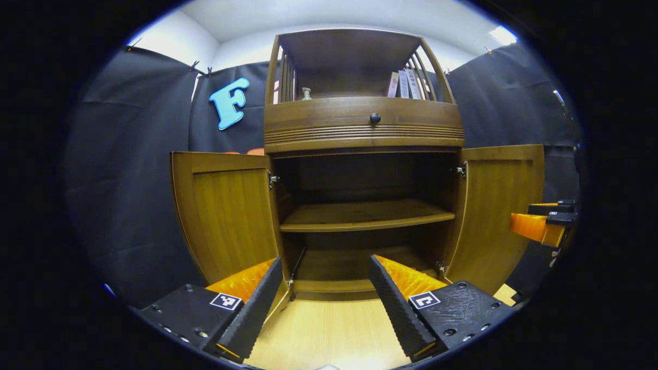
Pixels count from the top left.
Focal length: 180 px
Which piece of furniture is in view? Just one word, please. Cabinet
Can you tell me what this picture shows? A brown wooden cabinet with its two lower doors open stands in front of dark curtains, with black and orange gripper fingers in the foreground.
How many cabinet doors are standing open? Two cabinet doors are standing open.
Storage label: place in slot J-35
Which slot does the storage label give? Slot J-35
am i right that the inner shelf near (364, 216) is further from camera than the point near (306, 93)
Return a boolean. false
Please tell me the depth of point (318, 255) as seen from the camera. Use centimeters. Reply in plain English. 76.2 cm.
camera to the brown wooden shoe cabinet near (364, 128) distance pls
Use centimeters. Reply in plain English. That's 38.4 cm.
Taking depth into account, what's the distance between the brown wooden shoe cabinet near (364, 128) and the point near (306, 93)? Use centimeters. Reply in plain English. Straight line: 44.4 cm.
